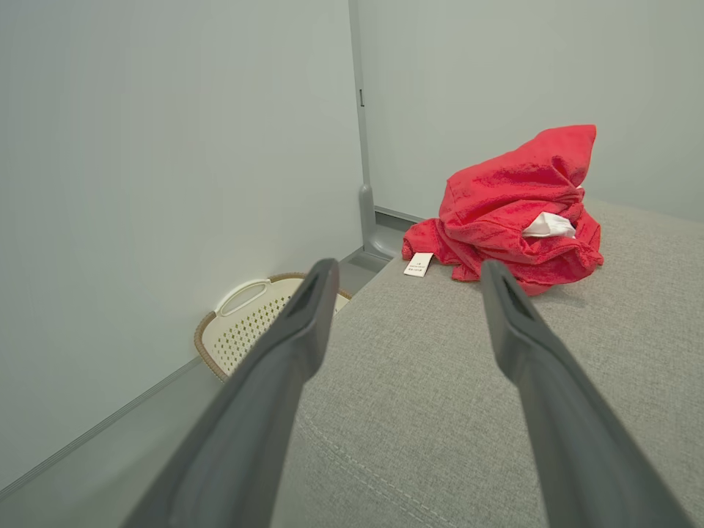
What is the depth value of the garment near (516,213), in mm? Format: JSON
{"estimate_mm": 307}
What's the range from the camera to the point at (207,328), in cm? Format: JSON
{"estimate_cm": 65.7}
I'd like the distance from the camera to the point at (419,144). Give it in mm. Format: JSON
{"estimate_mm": 941}
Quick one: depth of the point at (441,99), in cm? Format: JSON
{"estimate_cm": 84.4}
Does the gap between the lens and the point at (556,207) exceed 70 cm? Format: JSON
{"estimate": false}
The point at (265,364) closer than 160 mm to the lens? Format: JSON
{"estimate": true}
